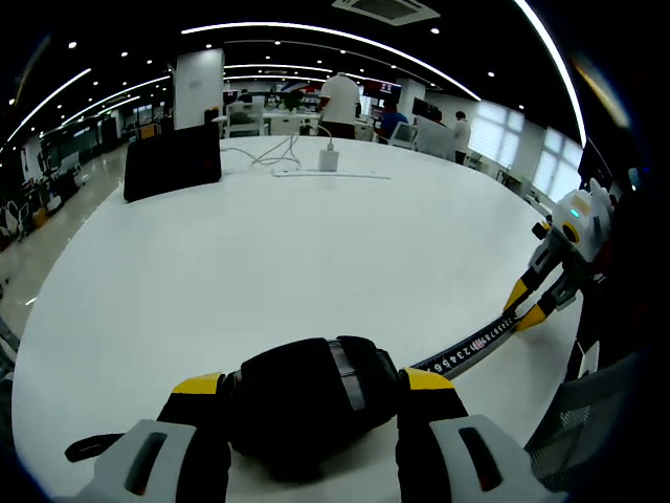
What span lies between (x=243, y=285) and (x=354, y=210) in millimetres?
202

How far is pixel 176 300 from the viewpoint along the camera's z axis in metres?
0.17

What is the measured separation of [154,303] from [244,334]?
0.10 meters

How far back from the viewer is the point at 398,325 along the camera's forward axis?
182 millimetres

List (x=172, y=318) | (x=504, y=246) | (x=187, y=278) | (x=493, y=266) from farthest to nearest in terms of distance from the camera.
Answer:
(x=504, y=246) > (x=493, y=266) > (x=187, y=278) > (x=172, y=318)

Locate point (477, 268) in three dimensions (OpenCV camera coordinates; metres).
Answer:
(0.214, 0.008, 0.254)

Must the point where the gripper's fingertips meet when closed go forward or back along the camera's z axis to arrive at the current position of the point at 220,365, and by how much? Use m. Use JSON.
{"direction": "forward", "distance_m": 0.024}

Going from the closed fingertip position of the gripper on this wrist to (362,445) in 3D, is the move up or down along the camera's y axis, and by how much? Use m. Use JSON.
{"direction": "down", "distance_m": 0.061}

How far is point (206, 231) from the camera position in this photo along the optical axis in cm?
25.4

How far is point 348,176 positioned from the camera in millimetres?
434

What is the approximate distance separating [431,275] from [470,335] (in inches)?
3.38

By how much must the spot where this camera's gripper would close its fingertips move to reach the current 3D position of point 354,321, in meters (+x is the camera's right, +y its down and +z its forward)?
(0.023, -0.009, 0.067)

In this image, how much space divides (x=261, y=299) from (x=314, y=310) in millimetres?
48

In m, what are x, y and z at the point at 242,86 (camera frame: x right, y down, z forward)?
(-1.986, -4.335, 3.909)

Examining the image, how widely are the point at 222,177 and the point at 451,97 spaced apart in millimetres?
6820

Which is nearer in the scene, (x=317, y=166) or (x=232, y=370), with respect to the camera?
(x=232, y=370)

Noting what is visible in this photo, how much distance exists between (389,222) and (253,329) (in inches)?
9.33

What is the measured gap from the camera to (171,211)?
0.938 ft

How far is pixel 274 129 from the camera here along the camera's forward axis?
2510mm

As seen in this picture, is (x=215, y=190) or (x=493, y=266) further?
(x=215, y=190)

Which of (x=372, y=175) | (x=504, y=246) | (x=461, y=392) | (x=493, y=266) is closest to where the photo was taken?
(x=461, y=392)

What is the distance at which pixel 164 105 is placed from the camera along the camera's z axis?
321.7 cm

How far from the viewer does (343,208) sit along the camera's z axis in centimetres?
32.6

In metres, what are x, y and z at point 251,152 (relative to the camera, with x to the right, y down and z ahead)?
(-0.201, -0.311, 0.549)

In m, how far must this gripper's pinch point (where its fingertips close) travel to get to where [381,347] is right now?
0.07

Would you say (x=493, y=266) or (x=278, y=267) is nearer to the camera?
(x=278, y=267)

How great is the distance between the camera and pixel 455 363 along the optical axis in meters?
0.15
